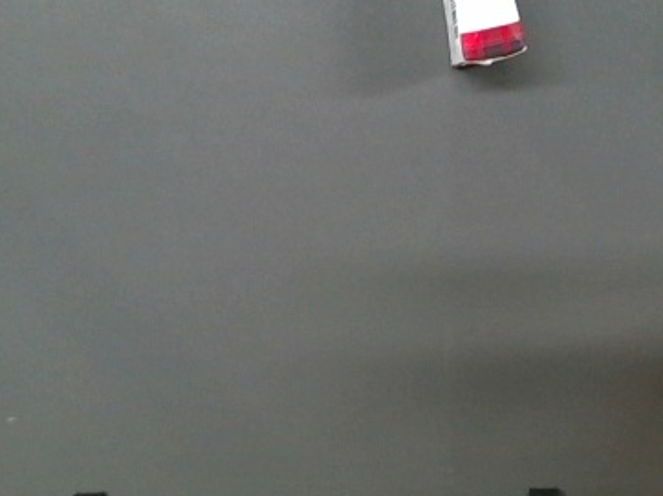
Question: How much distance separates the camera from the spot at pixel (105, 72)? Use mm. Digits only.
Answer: 557

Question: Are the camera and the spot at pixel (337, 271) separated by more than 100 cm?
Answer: No

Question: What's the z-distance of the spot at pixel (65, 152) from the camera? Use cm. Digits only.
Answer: 57.2

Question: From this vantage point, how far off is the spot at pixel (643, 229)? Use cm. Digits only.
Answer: 56.8

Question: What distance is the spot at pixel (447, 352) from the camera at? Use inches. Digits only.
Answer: 23.6

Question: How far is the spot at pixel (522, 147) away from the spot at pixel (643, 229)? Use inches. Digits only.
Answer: 4.8

